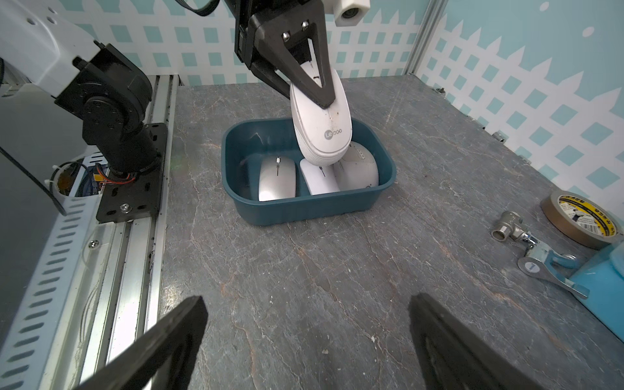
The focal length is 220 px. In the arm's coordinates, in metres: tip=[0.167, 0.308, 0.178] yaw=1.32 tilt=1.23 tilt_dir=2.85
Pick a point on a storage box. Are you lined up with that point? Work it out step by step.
Storage box: at (254, 140)
Where the gripper would land, going straight down: (289, 368)
Offset right in the picture ≈ -0.081 m
Offset up in the picture ≈ 0.290 m
Picture right, in the arm's axes = (cos(yaw), sin(yaw)) = (cos(1.32), sin(1.32)) = (0.248, 0.969)
Picture up, in the arm's axes = (-sin(yaw), cos(yaw)) = (-0.969, 0.248)
Move = offset right × picture right + offset up × picture up = -0.081 × (0.248, 0.969) + 0.290 × (-0.969, 0.248) = (-0.301, -0.007) m
Target = tip + move = (0.167, 0.308) + (-0.301, -0.007) = (-0.134, 0.301) m
Distance to move = √((-0.301)² + (-0.007)²) = 0.301 m
Lined up (within 0.02 m)? 0.301 ≥ 0.02, so no
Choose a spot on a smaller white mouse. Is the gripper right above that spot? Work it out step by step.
Smaller white mouse: at (319, 176)
Where the gripper would land, going straight down: (289, 368)
Offset right in the picture ≈ 0.032 m
Offset up in the picture ≈ 0.227 m
Picture right, in the arm's axes = (cos(yaw), sin(yaw)) = (cos(1.32), sin(1.32)) = (0.248, 0.969)
Picture up, in the arm's axes = (-sin(yaw), cos(yaw)) = (-0.969, 0.248)
Move = offset right × picture right + offset up × picture up = 0.032 × (0.248, 0.969) + 0.227 × (-0.969, 0.248) = (-0.212, 0.087) m
Target = tip + move = (0.167, 0.308) + (-0.212, 0.087) = (-0.045, 0.395) m
Distance to move = √((-0.212)² + 0.087²) = 0.229 m
Lined up (within 0.02 m)? 0.229 ≥ 0.02, so no
